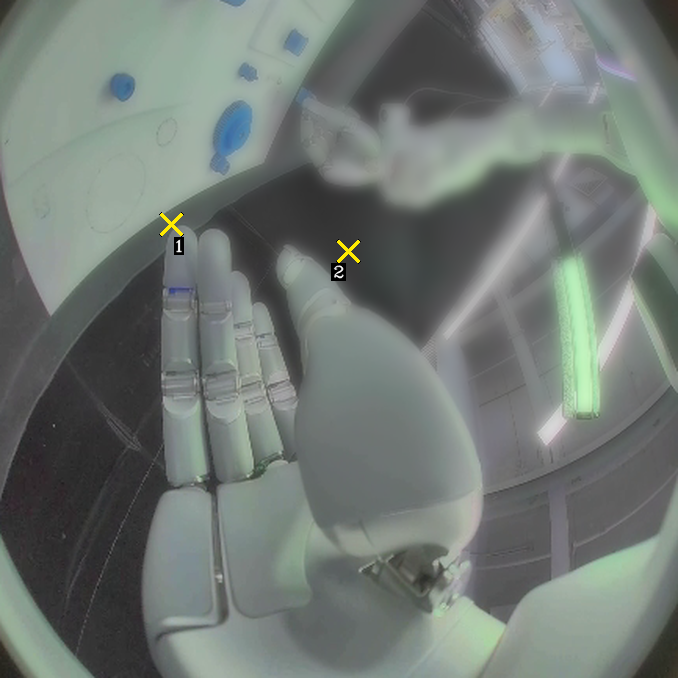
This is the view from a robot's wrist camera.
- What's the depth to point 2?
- 106.9 centimeters
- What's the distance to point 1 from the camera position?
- 21.1 centimeters
